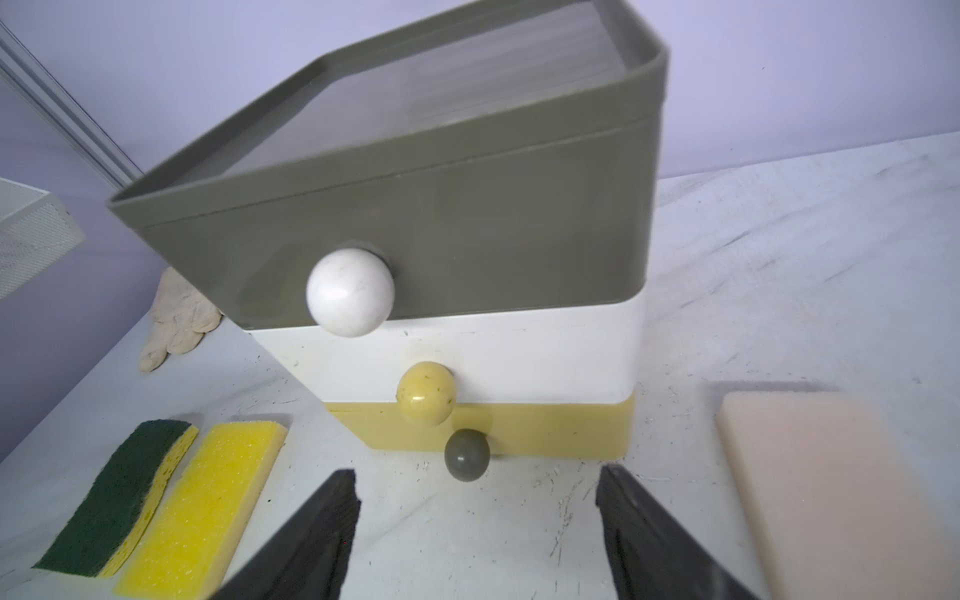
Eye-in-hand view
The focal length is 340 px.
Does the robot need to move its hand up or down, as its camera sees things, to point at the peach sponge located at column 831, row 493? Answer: Shift down, then it points at the peach sponge located at column 831, row 493.
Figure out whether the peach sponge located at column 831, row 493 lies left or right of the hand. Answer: That's right.
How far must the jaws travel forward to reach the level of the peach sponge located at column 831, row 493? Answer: I'd say 5.3 centimeters.
